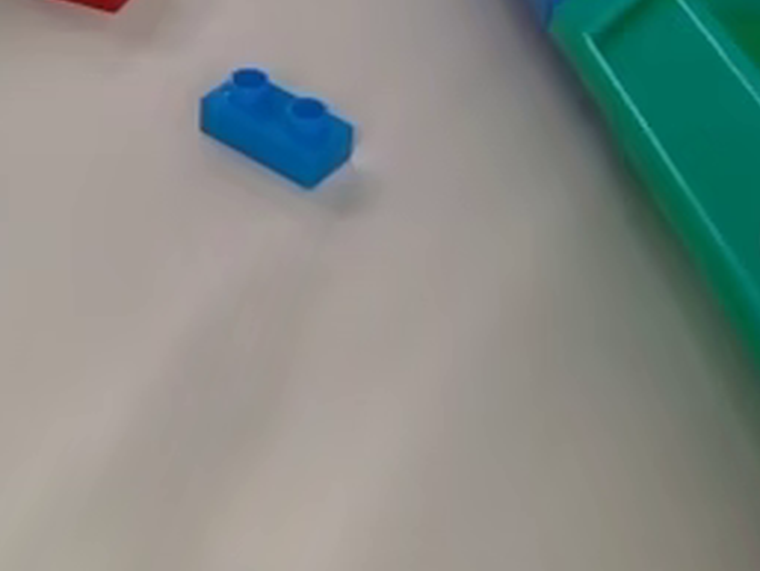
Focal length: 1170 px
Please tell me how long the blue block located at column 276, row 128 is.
3 cm

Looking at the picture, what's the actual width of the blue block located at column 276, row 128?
2 cm

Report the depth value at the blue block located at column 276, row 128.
25 cm

